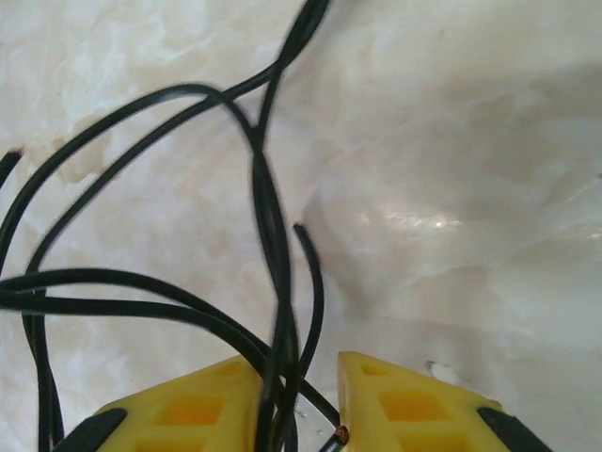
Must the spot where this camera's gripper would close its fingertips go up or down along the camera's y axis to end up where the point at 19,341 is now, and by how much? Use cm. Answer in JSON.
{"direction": "down", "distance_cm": 2.2}

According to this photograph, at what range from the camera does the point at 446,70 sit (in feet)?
0.30

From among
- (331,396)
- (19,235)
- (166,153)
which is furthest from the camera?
(19,235)

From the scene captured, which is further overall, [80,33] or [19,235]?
[19,235]

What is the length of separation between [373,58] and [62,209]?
14.7 cm

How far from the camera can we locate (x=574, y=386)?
0.08 metres

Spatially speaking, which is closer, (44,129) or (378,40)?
(378,40)

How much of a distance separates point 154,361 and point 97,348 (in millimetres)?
35

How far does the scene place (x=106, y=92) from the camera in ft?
0.48

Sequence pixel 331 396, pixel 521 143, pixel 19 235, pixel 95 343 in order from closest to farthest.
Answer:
pixel 521 143 → pixel 331 396 → pixel 95 343 → pixel 19 235

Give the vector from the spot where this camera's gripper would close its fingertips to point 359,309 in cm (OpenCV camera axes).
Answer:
(1.6, -1.3, 1.2)

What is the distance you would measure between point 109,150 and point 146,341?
78 mm

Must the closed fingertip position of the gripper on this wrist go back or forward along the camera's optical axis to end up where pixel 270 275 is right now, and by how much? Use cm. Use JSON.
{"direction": "forward", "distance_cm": 2.3}

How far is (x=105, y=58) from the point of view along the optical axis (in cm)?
14.5

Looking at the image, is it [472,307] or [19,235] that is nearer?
[472,307]

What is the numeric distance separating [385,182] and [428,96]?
0.02m

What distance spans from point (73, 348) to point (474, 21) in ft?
0.64

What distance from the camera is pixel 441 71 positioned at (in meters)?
0.09

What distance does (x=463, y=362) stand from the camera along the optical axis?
0.307 feet

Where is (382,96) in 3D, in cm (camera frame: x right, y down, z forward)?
(2.2, -3.5, 9.8)

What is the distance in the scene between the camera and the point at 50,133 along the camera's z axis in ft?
0.54

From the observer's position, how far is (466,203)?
0.297 ft

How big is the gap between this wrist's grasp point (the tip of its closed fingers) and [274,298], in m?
0.03

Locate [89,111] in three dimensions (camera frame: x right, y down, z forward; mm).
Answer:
(-87, -49, 151)

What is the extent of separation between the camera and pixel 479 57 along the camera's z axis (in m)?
0.09

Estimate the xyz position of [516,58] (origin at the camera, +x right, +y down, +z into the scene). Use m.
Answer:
(0.049, -0.039, 0.084)

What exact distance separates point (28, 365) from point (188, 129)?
0.15 m
